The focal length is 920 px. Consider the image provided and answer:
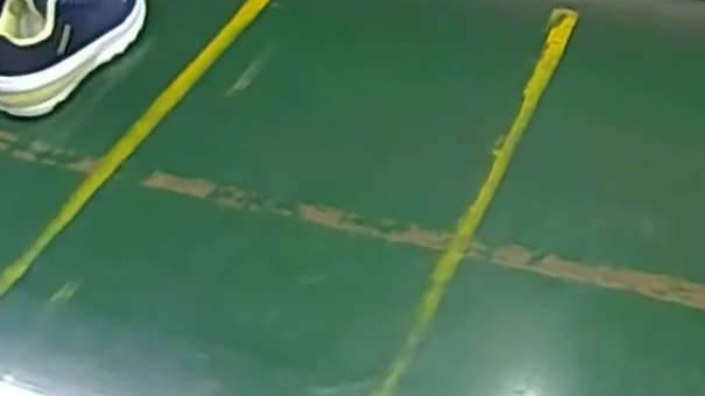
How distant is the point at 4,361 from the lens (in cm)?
75.4

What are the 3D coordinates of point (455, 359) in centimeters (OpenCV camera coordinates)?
(7.6, 11.8, 68.2)

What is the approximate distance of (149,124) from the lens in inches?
36.15

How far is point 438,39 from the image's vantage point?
3.076ft

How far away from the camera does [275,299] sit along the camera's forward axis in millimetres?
750

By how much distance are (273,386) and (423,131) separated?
300 millimetres

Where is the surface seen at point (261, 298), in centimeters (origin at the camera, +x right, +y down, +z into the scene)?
(-7.0, 7.8, 75.3)

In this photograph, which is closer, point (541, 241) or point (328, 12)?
point (541, 241)

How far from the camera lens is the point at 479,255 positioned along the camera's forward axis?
74.1 cm

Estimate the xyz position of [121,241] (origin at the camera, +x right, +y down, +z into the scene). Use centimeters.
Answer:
(-19.1, 3.5, 81.1)

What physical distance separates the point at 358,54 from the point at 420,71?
2.70 inches

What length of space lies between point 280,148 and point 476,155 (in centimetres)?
18.5

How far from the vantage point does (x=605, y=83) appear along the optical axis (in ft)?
2.830

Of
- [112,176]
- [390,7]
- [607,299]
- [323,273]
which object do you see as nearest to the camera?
[607,299]

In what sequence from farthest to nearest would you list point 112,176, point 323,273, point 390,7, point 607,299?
point 390,7
point 112,176
point 323,273
point 607,299

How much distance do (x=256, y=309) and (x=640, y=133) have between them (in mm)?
368

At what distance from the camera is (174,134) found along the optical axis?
903mm

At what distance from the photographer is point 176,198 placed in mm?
841

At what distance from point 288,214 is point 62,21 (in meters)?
0.324

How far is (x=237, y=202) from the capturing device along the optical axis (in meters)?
0.835

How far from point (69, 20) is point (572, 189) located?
52.8cm

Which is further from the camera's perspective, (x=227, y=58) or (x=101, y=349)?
(x=227, y=58)

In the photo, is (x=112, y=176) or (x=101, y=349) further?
(x=112, y=176)
